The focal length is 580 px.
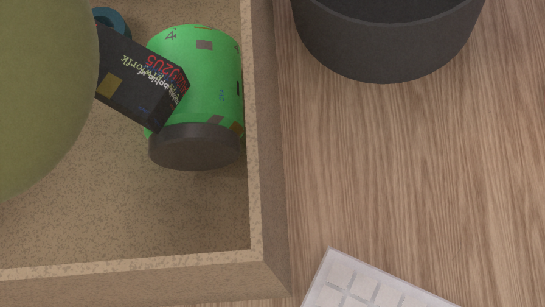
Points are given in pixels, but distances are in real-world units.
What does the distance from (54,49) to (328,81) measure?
10.80 inches

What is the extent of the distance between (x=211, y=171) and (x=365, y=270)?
0.151 metres

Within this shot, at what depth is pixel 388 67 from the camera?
47.2cm

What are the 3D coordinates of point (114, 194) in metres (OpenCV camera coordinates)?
(-0.134, 0.034, 0.493)

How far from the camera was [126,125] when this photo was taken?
0.514 m

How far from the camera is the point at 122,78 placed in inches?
15.69

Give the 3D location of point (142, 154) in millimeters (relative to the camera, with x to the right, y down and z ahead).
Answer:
(-113, 1, 503)

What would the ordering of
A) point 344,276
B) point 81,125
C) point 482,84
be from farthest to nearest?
point 482,84, point 344,276, point 81,125

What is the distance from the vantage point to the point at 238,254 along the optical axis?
0.963 feet

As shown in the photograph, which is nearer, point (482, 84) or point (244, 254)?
point (244, 254)

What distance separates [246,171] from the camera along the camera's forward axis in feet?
1.595

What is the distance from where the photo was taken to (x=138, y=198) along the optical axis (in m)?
0.489

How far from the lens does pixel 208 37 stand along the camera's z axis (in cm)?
45.0

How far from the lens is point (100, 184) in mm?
498

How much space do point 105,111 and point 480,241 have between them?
335mm

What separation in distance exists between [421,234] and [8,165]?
11.95 inches

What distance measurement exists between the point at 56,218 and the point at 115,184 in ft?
0.183

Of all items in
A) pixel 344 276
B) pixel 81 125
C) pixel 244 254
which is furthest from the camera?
pixel 344 276

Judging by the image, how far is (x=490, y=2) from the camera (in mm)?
516

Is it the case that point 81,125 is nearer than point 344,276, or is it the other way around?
point 81,125

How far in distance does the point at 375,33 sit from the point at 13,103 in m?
0.256

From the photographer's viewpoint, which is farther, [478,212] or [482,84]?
[482,84]

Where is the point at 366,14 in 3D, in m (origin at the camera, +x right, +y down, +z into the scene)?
(0.084, -0.125, 0.522)
